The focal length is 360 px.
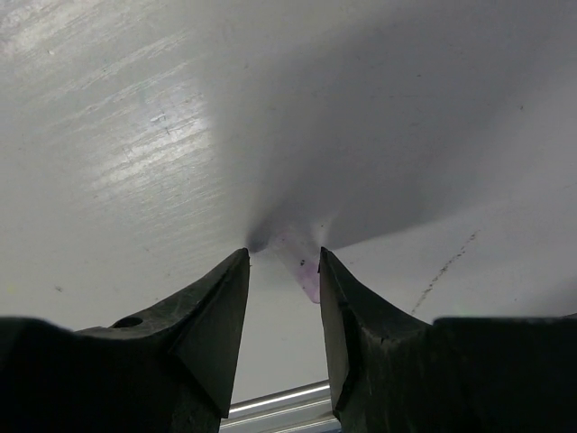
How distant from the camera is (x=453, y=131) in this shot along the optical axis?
0.124m

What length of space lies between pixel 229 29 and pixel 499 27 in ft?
0.263

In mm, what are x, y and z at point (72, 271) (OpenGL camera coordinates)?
(-102, -26, -160)

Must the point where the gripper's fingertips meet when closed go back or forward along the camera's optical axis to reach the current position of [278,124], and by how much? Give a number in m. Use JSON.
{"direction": "back", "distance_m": 0.028}

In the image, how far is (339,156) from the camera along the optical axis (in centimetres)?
12.9

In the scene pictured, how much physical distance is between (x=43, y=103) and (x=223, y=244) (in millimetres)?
81

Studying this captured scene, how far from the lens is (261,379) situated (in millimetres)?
220

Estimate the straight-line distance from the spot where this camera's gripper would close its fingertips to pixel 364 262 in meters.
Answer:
0.039

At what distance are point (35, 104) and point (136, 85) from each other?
1.37 inches

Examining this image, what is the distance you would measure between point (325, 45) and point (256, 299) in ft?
0.387

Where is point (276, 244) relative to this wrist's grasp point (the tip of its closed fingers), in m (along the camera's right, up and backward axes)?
(-0.003, 0.006, -0.004)

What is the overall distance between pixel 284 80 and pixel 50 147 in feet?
0.280

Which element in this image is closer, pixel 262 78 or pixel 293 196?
pixel 262 78

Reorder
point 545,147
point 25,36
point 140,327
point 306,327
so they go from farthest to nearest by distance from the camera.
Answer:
point 306,327 → point 545,147 → point 25,36 → point 140,327

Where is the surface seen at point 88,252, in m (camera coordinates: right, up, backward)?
(-0.090, -0.016, -0.153)

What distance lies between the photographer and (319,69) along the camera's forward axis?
0.110 metres

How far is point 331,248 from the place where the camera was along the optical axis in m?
0.156

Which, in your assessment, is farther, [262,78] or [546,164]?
[546,164]

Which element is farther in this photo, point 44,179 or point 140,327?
point 44,179

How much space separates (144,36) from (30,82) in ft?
0.135

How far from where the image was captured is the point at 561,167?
13.4 centimetres

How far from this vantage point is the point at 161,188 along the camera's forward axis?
0.135m

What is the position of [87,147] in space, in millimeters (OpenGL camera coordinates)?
(-73, 24, -124)

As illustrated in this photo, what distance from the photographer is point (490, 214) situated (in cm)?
14.7

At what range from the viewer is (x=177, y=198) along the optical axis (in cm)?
13.8

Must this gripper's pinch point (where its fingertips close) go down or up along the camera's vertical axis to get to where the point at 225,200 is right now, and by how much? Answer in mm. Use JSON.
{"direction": "up", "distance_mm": 24}

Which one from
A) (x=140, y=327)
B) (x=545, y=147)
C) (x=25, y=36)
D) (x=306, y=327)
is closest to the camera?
(x=140, y=327)
